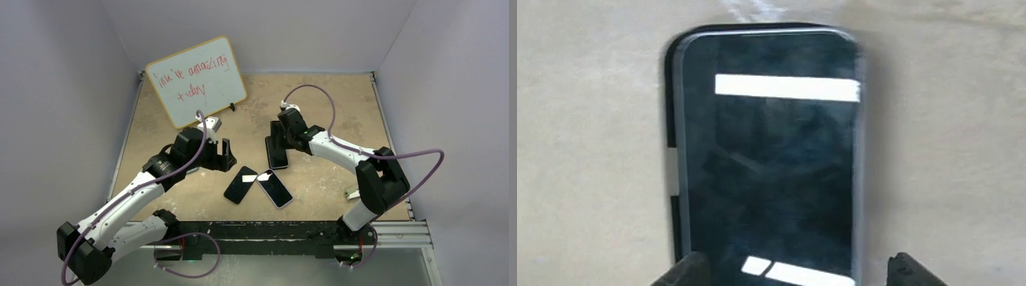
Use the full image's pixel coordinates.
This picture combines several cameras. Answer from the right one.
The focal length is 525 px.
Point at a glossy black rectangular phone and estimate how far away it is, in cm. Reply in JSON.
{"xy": [772, 189], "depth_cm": 19.6}
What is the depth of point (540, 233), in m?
0.236
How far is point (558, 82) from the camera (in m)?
0.216
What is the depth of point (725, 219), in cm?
20.3
